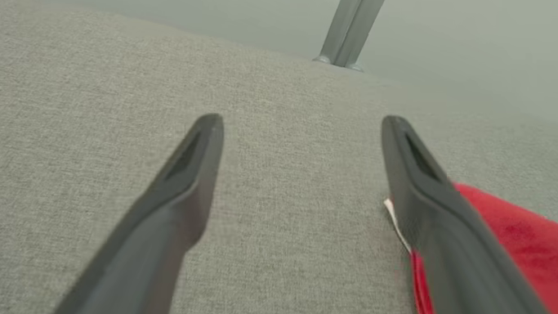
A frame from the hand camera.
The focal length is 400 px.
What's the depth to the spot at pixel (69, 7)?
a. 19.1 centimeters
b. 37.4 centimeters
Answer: b
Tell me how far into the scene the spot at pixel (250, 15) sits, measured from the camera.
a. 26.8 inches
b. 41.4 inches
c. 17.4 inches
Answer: a
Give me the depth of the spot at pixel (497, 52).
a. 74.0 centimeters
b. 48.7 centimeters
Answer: a
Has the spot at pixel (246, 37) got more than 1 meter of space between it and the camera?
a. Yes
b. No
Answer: b
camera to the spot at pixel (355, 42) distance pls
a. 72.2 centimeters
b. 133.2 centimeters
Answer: a
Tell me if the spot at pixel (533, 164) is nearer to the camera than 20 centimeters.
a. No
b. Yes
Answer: a
